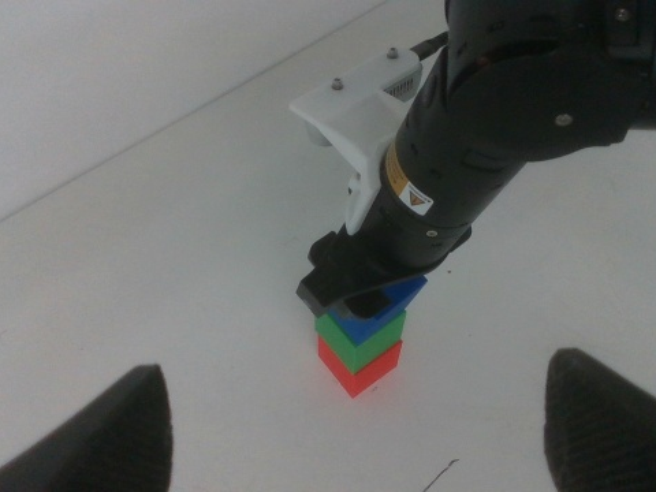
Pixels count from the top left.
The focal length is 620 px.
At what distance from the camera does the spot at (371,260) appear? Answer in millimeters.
That's 342 mm.

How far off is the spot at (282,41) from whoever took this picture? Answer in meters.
It's about 0.745 m away.

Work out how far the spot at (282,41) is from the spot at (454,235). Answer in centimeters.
They're about 50.8 cm apart.

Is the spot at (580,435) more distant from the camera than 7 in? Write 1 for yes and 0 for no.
0

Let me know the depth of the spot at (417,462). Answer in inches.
The spot at (417,462) sits about 19.7 in away.

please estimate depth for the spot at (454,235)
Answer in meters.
Somewhere near 0.313 m.

